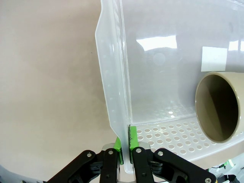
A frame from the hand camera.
| distance camera to the basket at (114, 68) | 9.0 centimeters. |
| point (121, 39) depth (from camera) | 15.0 centimeters. |
| direct distance point (161, 106)–the basket at (114, 68) | 12.7 centimeters. |
| point (3, 91) range from camera | 17.1 centimeters. |
| point (111, 41) depth value | 8.5 centimeters. |
